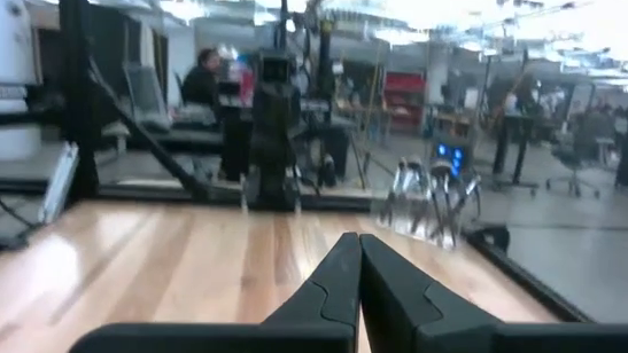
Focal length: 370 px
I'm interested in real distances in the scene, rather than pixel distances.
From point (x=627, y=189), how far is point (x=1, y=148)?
691 cm
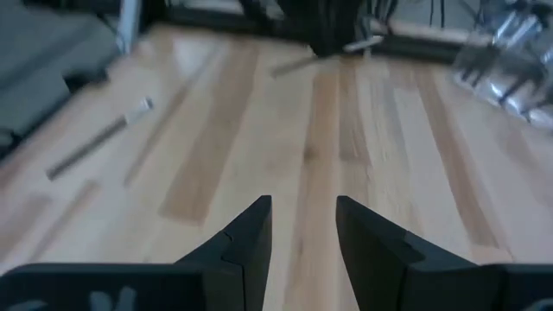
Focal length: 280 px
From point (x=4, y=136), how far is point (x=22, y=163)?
6 cm
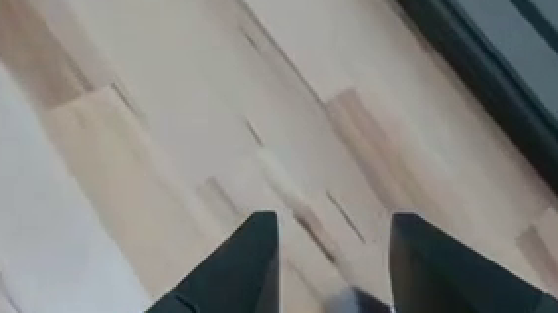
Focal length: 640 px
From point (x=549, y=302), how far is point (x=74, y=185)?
23 cm
